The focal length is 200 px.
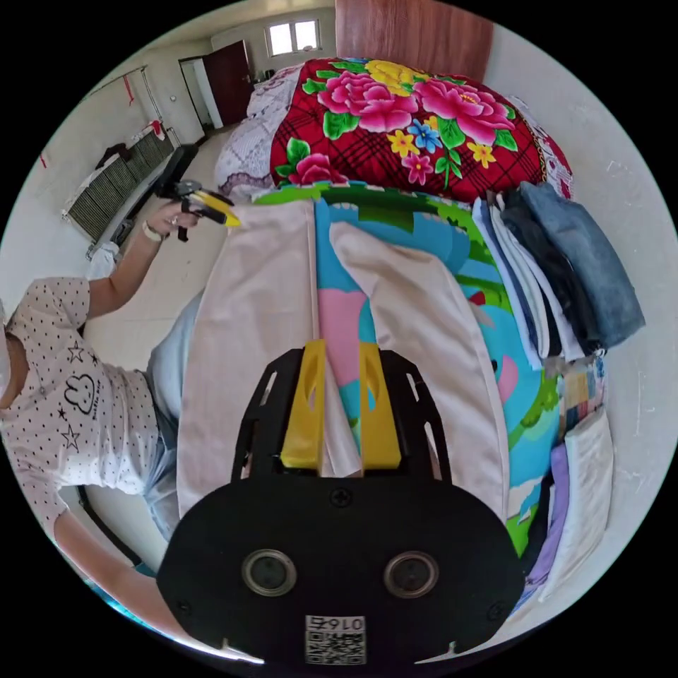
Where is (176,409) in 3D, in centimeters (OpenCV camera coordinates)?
(-57.3, 21.9, 53.0)

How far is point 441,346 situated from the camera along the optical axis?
33.7 cm

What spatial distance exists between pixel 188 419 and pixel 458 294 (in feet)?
1.866

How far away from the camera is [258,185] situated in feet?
1.431

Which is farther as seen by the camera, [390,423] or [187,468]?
[187,468]

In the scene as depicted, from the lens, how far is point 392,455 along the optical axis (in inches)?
2.39

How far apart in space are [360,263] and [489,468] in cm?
47.9

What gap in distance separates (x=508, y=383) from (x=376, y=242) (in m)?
0.404

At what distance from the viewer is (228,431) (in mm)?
296

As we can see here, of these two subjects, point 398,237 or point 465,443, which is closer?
point 465,443

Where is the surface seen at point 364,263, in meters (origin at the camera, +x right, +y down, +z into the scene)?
(0.044, -0.162, 0.368)

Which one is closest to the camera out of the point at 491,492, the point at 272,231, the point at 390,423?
the point at 390,423

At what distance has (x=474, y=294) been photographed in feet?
1.260

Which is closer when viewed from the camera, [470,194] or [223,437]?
[223,437]

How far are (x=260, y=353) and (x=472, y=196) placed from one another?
0.703m

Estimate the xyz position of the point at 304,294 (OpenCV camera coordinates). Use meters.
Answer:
(-0.069, -0.098, 0.364)

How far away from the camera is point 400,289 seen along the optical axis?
35.2 cm

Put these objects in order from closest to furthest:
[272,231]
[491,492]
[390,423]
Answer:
[390,423] → [491,492] → [272,231]

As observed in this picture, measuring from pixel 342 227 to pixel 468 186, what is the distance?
41.5 cm

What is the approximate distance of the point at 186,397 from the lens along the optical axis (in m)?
0.302

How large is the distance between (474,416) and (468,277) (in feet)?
1.009

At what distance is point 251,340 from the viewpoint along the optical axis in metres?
0.338

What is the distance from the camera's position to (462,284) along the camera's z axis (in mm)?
391
